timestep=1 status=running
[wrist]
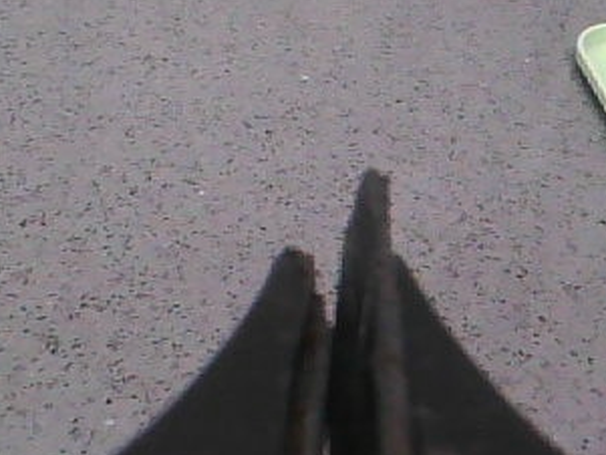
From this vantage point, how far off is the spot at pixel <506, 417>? about 8.5cm
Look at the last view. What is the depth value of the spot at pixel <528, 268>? about 39.6cm
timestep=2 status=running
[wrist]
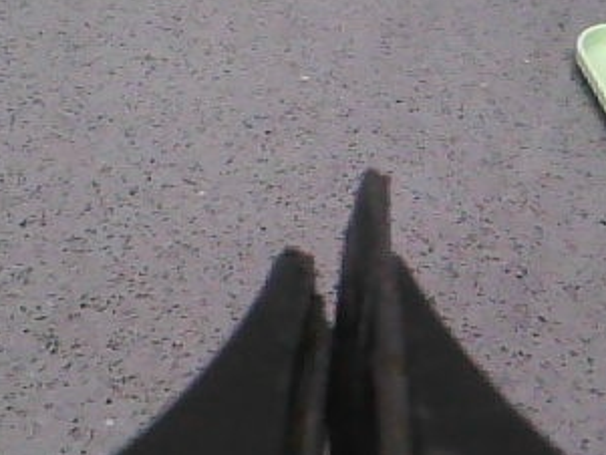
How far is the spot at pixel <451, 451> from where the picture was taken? about 7.8cm
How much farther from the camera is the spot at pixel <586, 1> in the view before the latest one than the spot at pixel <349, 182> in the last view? 15.7cm
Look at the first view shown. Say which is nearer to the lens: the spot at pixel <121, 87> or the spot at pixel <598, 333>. the spot at pixel <598, 333>
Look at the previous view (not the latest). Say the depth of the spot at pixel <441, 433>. about 8.1cm
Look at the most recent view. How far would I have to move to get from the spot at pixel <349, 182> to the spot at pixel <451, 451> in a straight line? about 35.0cm
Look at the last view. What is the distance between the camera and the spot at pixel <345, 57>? about 50.2cm
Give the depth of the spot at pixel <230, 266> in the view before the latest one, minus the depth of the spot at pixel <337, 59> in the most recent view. -11.9cm
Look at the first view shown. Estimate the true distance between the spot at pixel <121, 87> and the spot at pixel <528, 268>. about 20.3cm
